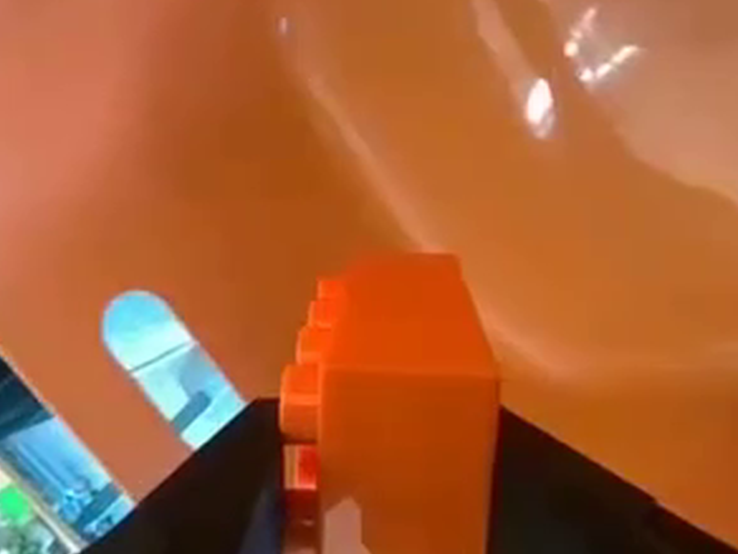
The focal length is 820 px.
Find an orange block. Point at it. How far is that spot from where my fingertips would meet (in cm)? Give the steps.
Where the fingertips would meet: pixel (377, 423), depth ~ 10.9 cm
Orange block: pixel (382, 466), depth ~ 8.7 cm
Ahead = object depth - fingertip depth = 8.7 - 10.9 = -2.2 cm
Right of the fingertips ~ -0.2 cm
Down from the fingertips ~ 0.1 cm
Straight-line distance = sqrt(ahead**2 + right**2 + down**2) = sqrt((-2.2)**2 + (-0.2)**2 + 0.1**2) = 2.2 cm
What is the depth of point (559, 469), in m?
0.079
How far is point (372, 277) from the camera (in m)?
0.121
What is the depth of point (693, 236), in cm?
19.8
